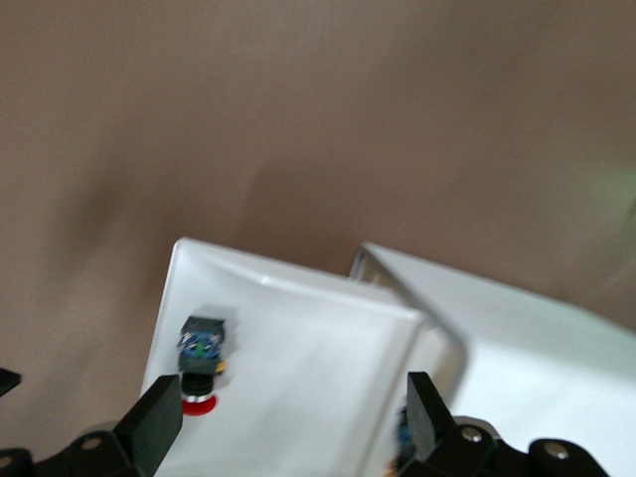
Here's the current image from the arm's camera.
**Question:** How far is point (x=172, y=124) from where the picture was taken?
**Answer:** Point (x=172, y=124) sits about 17.3 inches away.

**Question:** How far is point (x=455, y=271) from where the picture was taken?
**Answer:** Point (x=455, y=271) sits about 20.9 inches away.

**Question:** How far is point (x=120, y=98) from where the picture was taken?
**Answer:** Point (x=120, y=98) sits about 16.7 inches away.

